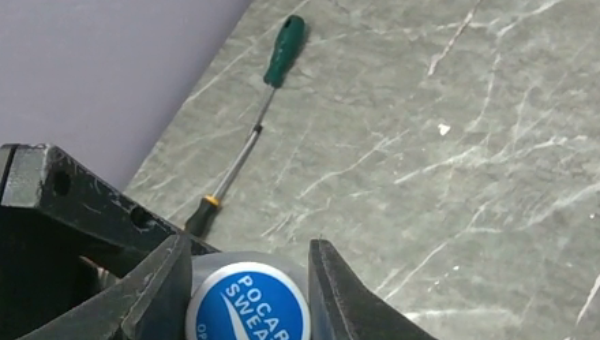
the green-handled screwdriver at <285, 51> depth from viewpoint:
68.1 centimetres
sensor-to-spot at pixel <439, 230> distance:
53.8 centimetres
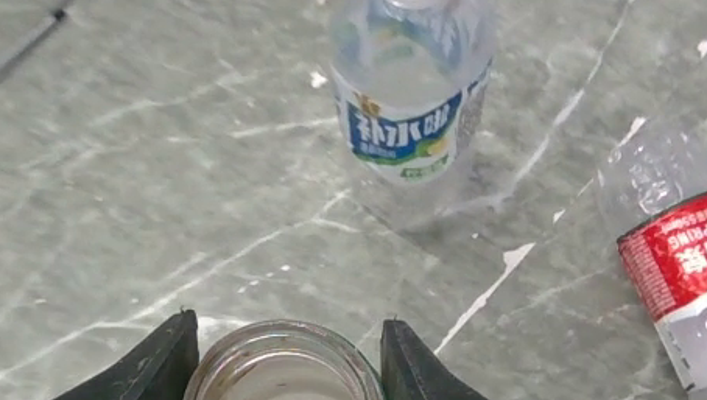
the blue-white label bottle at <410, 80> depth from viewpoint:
28.5 centimetres
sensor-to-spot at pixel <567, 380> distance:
37.0 centimetres
